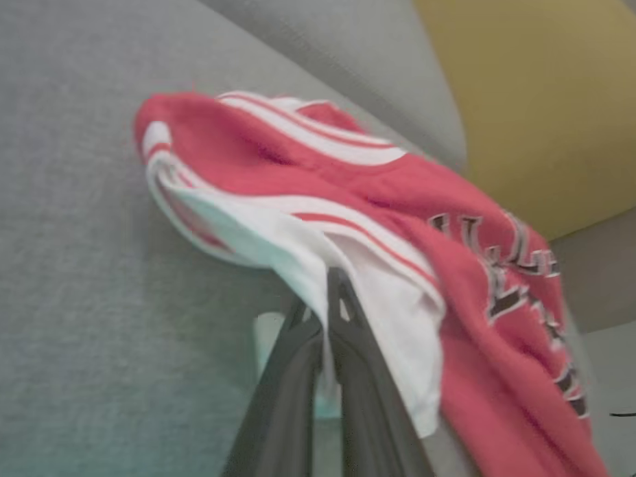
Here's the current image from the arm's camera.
[request] How far into the scene is the point at [188, 259], counting from the camera? Spell it out.
[reply] One hundred ten millimetres.
[request] Checking: how far is the garment near [310, 154] from my camera right now? Spell it out.
[reply] One hundred forty-five millimetres.
[request] Compute the depth of the point at [589, 140] in camera coordinates. Spell it out.
[reply] Five hundred forty-four millimetres.
[request] I need to know which of the point at [6, 237] and the point at [464, 83] is farther from the camera.
[reply] The point at [464, 83].
[request] quick q: the point at [617, 254] under 1000 millimetres from the cam?
[reply] Yep.
